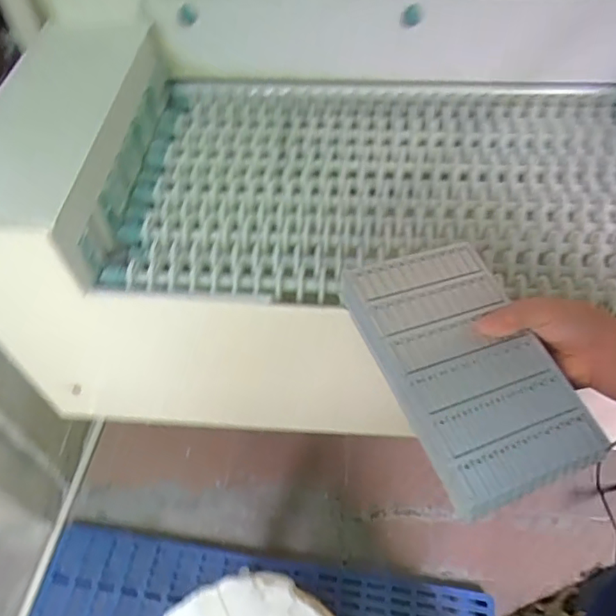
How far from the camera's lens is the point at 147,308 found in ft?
2.042

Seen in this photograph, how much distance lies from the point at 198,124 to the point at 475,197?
1.359 feet

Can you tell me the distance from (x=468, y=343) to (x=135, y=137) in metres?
0.536

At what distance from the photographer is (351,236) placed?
0.655 m

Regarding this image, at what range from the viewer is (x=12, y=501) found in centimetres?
122.0

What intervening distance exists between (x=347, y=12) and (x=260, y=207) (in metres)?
0.320

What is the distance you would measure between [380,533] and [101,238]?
1.017 meters

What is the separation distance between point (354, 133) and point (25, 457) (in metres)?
0.998

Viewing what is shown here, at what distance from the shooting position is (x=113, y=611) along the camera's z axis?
1.212m

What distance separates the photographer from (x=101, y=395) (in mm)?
809

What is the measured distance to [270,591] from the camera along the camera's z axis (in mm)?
668

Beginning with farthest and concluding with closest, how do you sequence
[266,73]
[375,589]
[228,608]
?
[375,589] > [266,73] > [228,608]

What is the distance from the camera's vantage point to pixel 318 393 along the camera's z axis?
749 millimetres

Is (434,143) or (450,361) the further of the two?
(434,143)

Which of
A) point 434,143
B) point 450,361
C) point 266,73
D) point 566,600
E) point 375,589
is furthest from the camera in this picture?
point 375,589

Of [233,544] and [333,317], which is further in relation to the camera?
[233,544]

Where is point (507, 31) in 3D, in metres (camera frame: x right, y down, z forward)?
(0.293, -0.405, 0.810)

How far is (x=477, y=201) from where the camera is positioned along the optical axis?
683mm

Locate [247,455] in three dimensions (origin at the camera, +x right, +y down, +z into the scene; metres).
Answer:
(-0.160, 0.387, 1.437)

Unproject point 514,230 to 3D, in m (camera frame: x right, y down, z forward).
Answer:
(0.243, -0.091, 0.648)

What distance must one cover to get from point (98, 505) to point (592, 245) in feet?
4.157

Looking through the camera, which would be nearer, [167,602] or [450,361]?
[450,361]

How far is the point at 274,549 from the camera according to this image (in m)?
1.315
